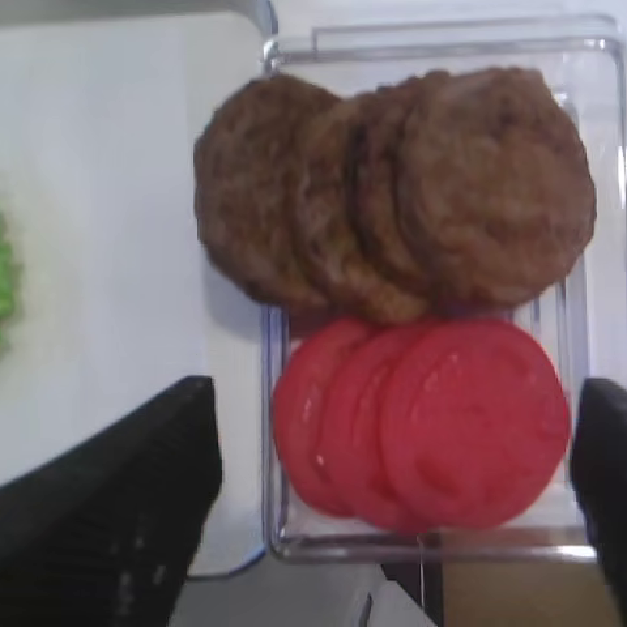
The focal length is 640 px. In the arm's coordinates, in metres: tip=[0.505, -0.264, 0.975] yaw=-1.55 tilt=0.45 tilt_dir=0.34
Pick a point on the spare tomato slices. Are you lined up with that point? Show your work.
Spare tomato slices: at (429, 418)
Where the gripper would land: (440, 376)
Error right in the image ≈ -0.003 m
Error up in the image ≈ -0.014 m
Image right, in the arm's axes = (cos(yaw), sin(yaw)) = (cos(-1.55), sin(-1.55)) = (0.021, -1.000)
Image up, in the arm's axes = (-sin(yaw), cos(yaw)) = (1.000, 0.021)
Move = error right · image right + error up · image up = -0.003 · (0.021, -1.000) + (-0.014) · (1.000, 0.021) = (-0.014, 0.003) m
Target = tip + move = (0.505, -0.264) + (-0.014, 0.003) = (0.491, -0.261) m
Distance to move = √((-0.014)² + 0.003²) = 0.014 m
Lined up (within 0.02 m)? 0.014 < 0.02, so yes
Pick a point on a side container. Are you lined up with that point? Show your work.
Side container: at (605, 197)
Where the gripper would land: (440, 376)
Error right in the image ≈ 0.067 m
Error up in the image ≈ 0.073 m
Image right, in the arm's axes = (cos(yaw), sin(yaw)) = (cos(-1.55), sin(-1.55)) = (0.021, -1.000)
Image up, in the arm's axes = (-sin(yaw), cos(yaw)) = (1.000, 0.021)
Move = error right · image right + error up · image up = 0.067 · (0.021, -1.000) + 0.073 · (1.000, 0.021) = (0.074, -0.065) m
Target = tip + move = (0.505, -0.264) + (0.074, -0.065) = (0.579, -0.329) m
Distance to move = √(0.074² + (-0.065)²) = 0.098 m
Lined up (within 0.02 m)? 0.098 ≥ 0.02, so no
